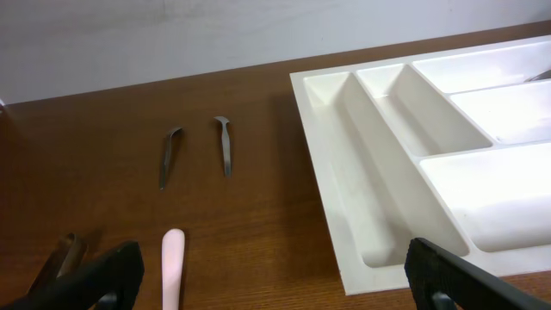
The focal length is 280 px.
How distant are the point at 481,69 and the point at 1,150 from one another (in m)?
0.773

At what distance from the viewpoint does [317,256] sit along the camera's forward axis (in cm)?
25.1

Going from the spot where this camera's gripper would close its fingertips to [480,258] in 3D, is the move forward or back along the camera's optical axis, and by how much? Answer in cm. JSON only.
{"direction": "forward", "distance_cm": 8.5}

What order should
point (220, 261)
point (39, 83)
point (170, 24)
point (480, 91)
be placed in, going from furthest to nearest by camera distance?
1. point (39, 83)
2. point (170, 24)
3. point (480, 91)
4. point (220, 261)

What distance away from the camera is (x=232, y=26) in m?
0.540

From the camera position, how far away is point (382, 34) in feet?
1.898

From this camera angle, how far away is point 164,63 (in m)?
0.567

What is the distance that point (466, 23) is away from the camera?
1.895 ft

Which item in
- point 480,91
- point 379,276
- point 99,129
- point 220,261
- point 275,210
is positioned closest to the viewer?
point 379,276

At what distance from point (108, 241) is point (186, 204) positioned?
8.6 cm

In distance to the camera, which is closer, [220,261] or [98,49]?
[220,261]

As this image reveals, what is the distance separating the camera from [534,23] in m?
0.580

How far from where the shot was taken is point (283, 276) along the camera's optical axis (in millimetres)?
241

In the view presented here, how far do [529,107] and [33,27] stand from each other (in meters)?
0.793

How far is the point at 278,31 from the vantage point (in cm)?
55.5

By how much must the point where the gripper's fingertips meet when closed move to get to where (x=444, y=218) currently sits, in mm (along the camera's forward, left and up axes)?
(115, -128, -14)

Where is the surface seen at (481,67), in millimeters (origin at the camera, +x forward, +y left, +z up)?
(418, -310, 133)

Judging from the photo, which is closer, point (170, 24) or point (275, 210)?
point (275, 210)

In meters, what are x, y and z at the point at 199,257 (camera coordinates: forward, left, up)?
(0.264, 0.073, -0.097)

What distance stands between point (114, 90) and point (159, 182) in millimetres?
346

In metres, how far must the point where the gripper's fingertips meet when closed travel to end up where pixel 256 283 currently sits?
0.163

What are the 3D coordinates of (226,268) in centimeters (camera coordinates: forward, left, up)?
(25.2, 4.5, -10.2)

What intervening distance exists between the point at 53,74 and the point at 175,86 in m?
0.249

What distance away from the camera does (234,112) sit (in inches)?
17.91

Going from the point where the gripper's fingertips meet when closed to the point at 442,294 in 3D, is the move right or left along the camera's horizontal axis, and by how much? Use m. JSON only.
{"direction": "right", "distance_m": 0.050}

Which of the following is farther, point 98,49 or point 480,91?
point 98,49

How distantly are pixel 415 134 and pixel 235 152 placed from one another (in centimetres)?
23.7
